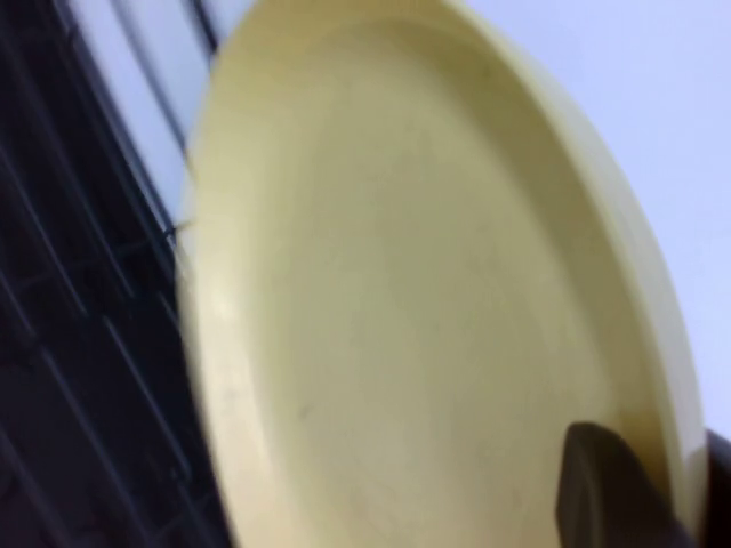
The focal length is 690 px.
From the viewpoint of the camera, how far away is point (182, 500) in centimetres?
44.4

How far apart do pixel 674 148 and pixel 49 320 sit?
348mm

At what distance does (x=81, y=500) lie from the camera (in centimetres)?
40.1

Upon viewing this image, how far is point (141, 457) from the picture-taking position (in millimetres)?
432

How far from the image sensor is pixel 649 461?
0.12 metres

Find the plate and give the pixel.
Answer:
[423,297]

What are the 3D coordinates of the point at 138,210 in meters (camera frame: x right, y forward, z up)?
(-0.149, 0.474, 0.049)

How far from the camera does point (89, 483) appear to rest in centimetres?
40.7

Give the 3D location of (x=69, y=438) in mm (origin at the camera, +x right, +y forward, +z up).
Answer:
(-167, 404, -92)

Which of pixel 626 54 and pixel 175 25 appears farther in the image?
pixel 175 25

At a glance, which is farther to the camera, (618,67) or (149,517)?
(149,517)

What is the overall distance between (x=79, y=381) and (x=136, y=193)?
0.14 m

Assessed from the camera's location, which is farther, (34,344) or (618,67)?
(34,344)

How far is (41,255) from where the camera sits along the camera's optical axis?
16.63 inches

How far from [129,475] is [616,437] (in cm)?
37.8

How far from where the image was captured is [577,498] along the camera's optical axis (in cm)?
10.2

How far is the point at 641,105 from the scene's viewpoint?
9.46 inches
